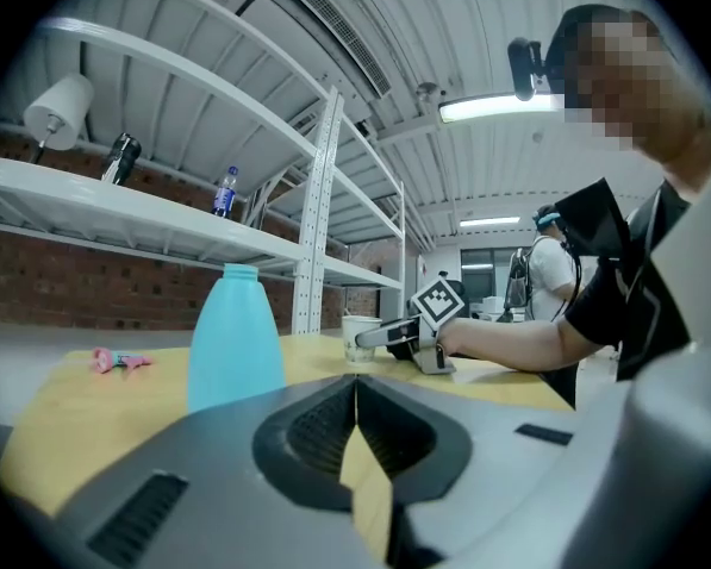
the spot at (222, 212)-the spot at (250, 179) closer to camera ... the spot at (222, 212)
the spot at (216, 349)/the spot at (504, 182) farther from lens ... the spot at (504, 182)
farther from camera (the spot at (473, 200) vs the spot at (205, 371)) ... the spot at (473, 200)
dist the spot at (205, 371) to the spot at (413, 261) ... 234.0cm
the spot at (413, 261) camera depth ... 224.1cm
